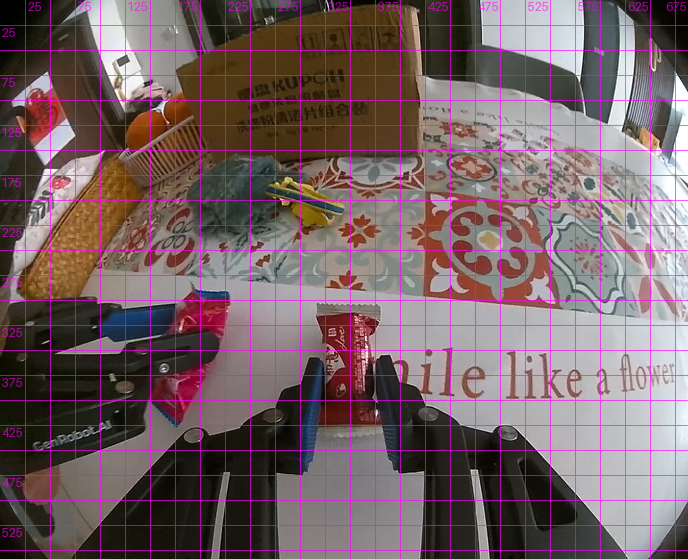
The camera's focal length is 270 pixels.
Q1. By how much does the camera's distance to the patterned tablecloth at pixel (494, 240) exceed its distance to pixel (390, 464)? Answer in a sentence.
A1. The gap is 0.057 metres.

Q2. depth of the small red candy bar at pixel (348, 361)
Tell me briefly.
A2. Maybe 0.111 metres.

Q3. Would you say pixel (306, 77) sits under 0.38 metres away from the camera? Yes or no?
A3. Yes

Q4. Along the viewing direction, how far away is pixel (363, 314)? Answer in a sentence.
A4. It's 0.125 metres away.

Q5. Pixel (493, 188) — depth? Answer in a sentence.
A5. That's 0.190 metres.

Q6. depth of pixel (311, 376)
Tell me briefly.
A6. Estimated at 0.099 metres.

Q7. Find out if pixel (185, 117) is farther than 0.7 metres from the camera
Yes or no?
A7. No

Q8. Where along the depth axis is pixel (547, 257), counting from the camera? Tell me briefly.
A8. Maybe 0.146 metres.

